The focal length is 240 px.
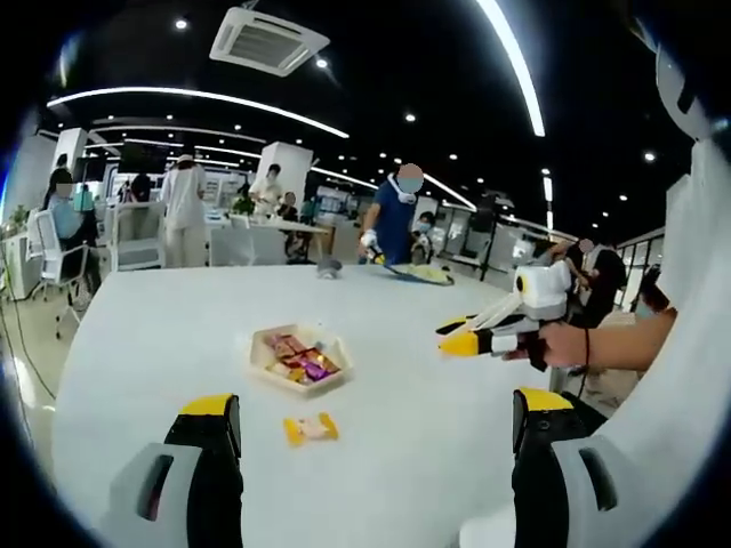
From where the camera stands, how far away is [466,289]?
4.943 ft

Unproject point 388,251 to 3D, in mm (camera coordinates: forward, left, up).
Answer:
(1736, -125, 223)

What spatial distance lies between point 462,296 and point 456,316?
0.399 meters

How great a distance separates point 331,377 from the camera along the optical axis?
15.74 inches

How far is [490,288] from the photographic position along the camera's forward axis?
174.8 cm

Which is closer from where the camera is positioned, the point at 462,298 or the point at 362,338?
the point at 362,338

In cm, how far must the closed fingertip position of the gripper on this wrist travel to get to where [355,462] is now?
24.0

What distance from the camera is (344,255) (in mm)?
5161

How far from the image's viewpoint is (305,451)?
264 millimetres

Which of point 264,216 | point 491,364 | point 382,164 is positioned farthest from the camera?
point 382,164

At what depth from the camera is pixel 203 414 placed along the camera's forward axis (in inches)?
2.76

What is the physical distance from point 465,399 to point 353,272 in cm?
95.9

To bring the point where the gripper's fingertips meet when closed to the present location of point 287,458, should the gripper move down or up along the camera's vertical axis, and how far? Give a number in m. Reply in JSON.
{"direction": "down", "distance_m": 0.181}

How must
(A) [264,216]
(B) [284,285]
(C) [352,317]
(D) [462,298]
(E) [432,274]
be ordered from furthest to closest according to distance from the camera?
(A) [264,216] > (E) [432,274] > (D) [462,298] > (B) [284,285] > (C) [352,317]

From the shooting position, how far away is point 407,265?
1.773 meters

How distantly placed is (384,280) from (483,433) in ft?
3.210

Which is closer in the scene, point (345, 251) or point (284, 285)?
point (284, 285)

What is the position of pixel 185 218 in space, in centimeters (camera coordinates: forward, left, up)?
(160.6, 162.7, 56.1)

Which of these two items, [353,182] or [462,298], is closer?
[462,298]

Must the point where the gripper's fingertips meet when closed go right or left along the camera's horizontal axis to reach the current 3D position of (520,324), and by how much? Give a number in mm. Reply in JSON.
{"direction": "right", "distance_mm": 193}

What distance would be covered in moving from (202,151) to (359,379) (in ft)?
22.718

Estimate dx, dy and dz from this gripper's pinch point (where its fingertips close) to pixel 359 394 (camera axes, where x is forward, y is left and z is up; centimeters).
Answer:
(28.8, 2.0, -15.5)

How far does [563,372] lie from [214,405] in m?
1.407

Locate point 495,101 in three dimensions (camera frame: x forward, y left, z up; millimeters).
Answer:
(2118, -1566, 2302)

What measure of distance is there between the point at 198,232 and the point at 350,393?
212.5 cm

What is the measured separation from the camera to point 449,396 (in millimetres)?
444

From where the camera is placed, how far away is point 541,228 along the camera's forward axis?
4.785 metres
